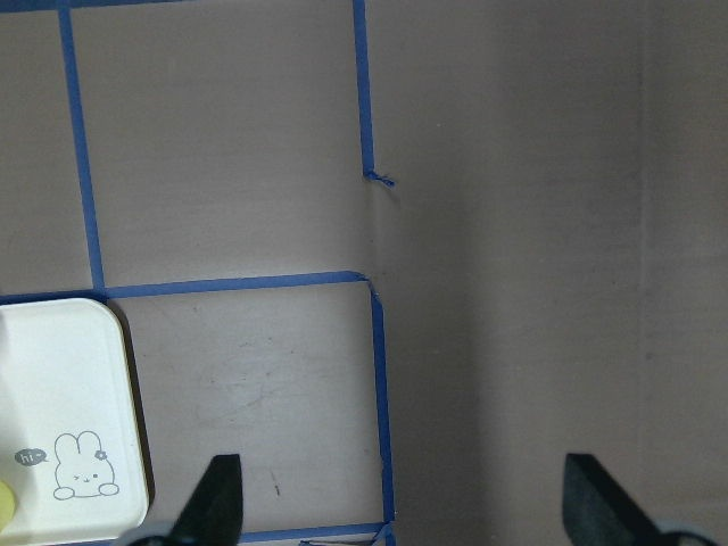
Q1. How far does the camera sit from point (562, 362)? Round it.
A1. about 0.48 meters

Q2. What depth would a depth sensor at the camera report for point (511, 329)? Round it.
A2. about 0.47 meters

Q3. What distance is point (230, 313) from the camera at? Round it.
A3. about 0.46 meters

